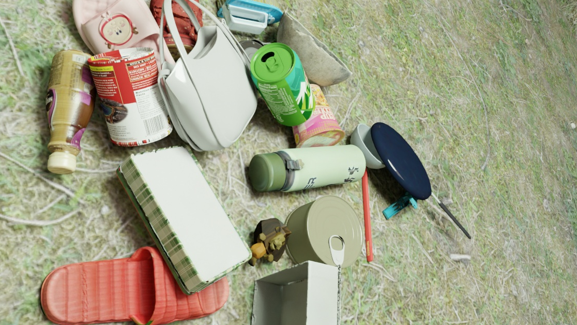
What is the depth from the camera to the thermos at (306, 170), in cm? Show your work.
Opposite edges: (247, 175), (365, 160)
Real size across the line of sight ≈ 21.5 cm
Size in the image = √((365 - 247)² + (175 - 160)²) = 119 px
Focal length ≈ 470 px
Distance from the camera = focal length × real size / size in the image = 470 × 21.5 / 119 = 84.9 cm
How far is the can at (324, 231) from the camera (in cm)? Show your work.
Opposite edges: (285, 224), (361, 224)
Real size across the line of sight ≈ 13.4 cm
Size in the image = 361 - 285 = 76 px
Distance from the camera = focal length × real size / size in the image = 470 × 13.4 / 76 = 82.9 cm
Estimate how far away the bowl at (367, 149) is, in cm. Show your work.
Opposite edges: (358, 124), (376, 169)
Real size across the line of sight ≈ 10.2 cm
Size in the image = √((376 - 358)² + (169 - 124)²) = 48 px
Distance from the camera = focal length × real size / size in the image = 470 × 10.2 / 48 = 99.9 cm
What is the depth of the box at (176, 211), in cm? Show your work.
Opposite edges: (144, 152), (220, 279)
Real size across the line of sight ≈ 20.8 cm
Size in the image = √((220 - 144)² + (279 - 152)²) = 148 px
Distance from the camera = focal length × real size / size in the image = 470 × 20.8 / 148 = 66.1 cm
